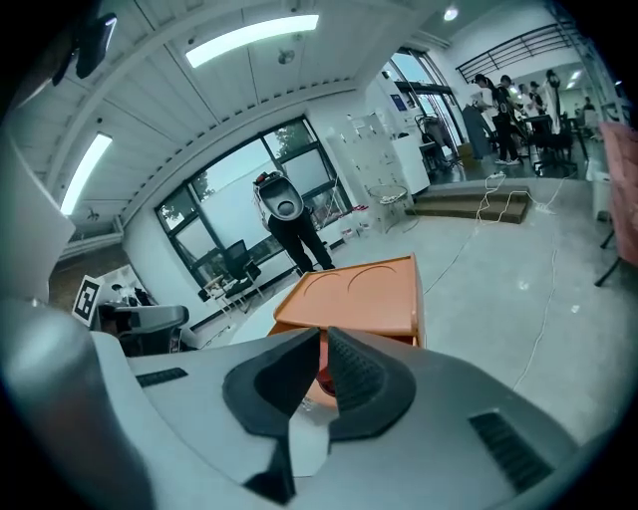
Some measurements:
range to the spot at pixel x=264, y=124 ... 87.0 inches
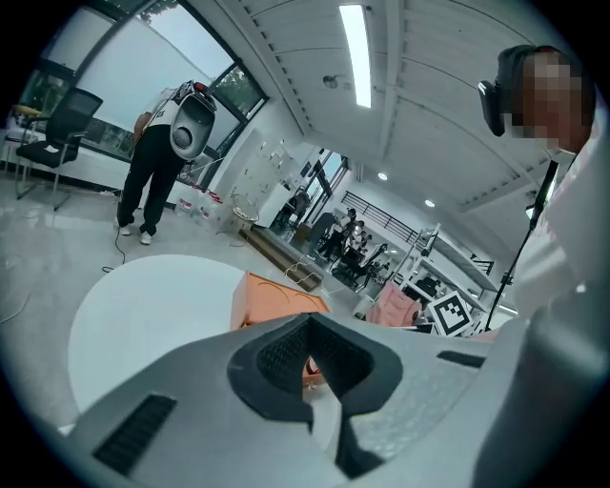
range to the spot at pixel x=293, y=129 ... 113.3 inches
